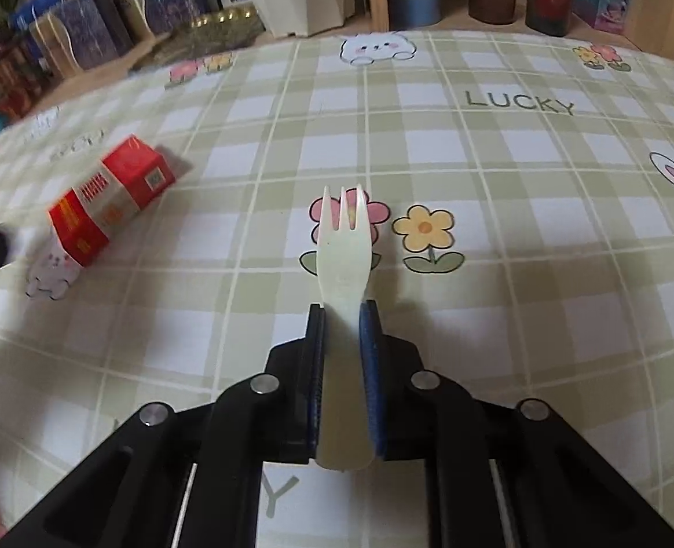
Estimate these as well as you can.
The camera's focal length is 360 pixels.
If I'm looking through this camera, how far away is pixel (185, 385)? 14.6 cm
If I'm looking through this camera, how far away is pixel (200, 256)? 18.2 cm
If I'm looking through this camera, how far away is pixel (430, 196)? 18.2 cm
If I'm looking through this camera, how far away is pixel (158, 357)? 15.4 cm
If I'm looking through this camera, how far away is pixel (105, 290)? 17.9 cm
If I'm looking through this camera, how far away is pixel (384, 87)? 24.2 cm
